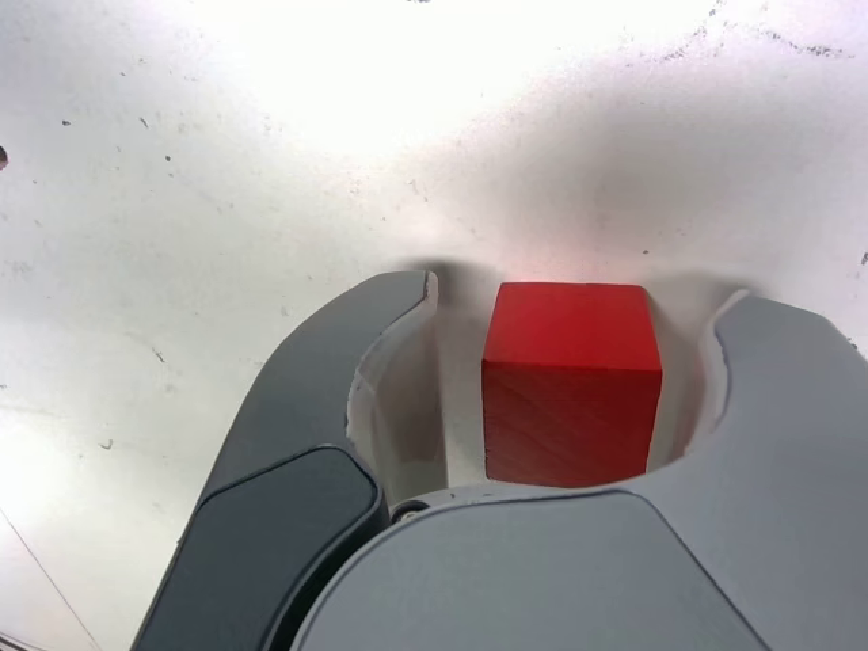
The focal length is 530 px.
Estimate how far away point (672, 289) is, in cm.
14.5
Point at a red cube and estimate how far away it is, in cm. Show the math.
Position in the image: (571, 360)
Edges: (482, 384), (661, 384)
Size in pixels = 661 - 482 = 179 px
Actual size: about 3.9 cm
Depth = focal length * actual size / size in pixels = 530 * 3.9 / 179 = 11.5 cm
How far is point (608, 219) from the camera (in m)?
0.138
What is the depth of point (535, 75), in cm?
12.4
